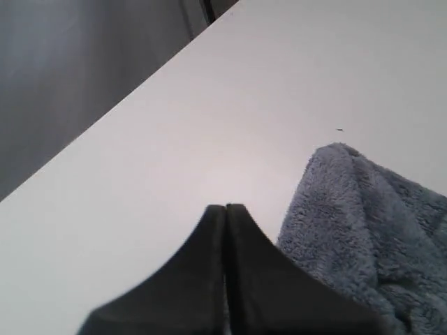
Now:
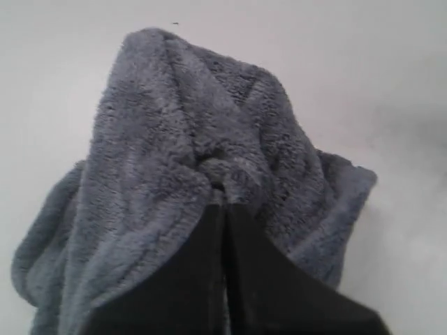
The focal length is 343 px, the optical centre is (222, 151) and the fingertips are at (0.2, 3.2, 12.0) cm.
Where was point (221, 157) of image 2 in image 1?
[408, 287]
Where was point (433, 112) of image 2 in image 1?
out of view
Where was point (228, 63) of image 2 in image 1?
[415, 190]
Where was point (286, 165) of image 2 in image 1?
out of view
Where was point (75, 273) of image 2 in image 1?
out of view
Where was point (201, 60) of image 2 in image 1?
[388, 182]
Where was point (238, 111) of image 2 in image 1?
[430, 243]
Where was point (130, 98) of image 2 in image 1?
[322, 209]
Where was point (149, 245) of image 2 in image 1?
out of view
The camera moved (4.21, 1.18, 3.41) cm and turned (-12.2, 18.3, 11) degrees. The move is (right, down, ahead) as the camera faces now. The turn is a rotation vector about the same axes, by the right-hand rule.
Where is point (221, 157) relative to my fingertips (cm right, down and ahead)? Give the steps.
Match in image 1: (408, 287)
Lens distortion: small
Without the rotation = (408, 287) rotated by (12.2, -18.3, -11) degrees = (291, 176)
Shift in x = 291 - 221 = 70 px
Pixels from centre = 291 - 222 = 69 px
Depth = (focal length * move right - pixels from centre * move ahead) / shift = (343 * 4.21 - 69 * 3.41) / 70 = (1444.03 - 235.29) / 70 = 1208.74 / 70 = 17.3 cm
Right of the camera = (x - centre x) * depth / focal length = (221 - 222) * 17.3 / 343 = -0.1 cm
Down from the camera = (y - centre y) * depth / focal length = (157 - 151) * 17.3 / 343 = 0.3 cm
From the fingertips = (right, down, depth) - fingertips = (-0.1, 0.3, 17.3) - (0.2, 3.2, 12.0) = (-0.3, -2.9, 5.3) cm
Is that point where the fingertips would close? no
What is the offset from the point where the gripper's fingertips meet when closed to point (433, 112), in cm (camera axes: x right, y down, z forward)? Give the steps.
Match in image 1: out of view, so can't triangulate
Depth: about 30.1 cm
Right of the camera: about 18.3 cm
Down from the camera: about -3.5 cm
From the fingertips = (right, down, depth) - fingertips = (18.3, -3.5, 30.1) - (0.2, 3.2, 12.0) = (18.1, -6.7, 18.1) cm
Is that point where the fingertips would close? no
